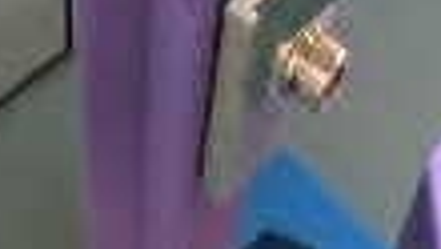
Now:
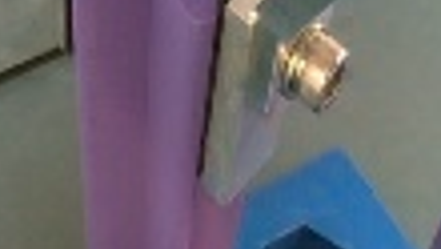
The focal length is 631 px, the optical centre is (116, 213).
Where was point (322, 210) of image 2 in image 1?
[277, 211]
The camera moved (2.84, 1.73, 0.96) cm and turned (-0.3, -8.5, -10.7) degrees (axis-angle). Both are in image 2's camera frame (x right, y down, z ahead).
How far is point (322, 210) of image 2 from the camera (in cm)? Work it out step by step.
In image 1: (277, 211)
Lens distortion: small
Corrected for the turn = (277, 211) rotated by (0.3, 8.5, 10.7) degrees = (379, 248)
Parallax in x = 379 - 322 = 57 px
Pixels from centre = 379 - 116 = 263 px
Depth = (focal length × move right - pixels from centre × move ahead) / parallax = (631 × 2.84 - 263 × 0.96) / 57 = (1792.04 - 252.48) / 57 = 1539.56 / 57 = 27.0 cm
